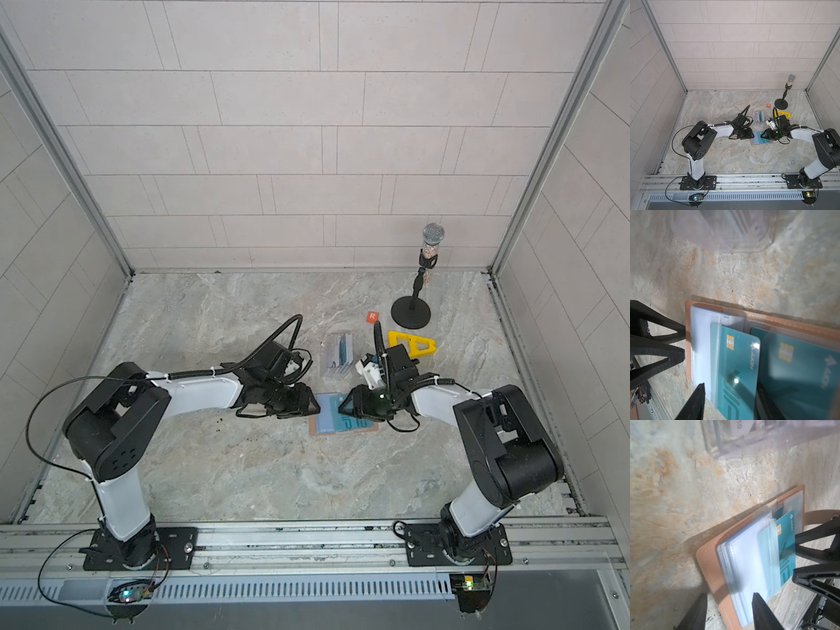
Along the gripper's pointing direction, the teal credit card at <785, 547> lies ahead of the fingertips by 2.2 inches.
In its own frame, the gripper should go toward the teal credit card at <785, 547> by 2.7 inches to the right and 0.3 inches up.
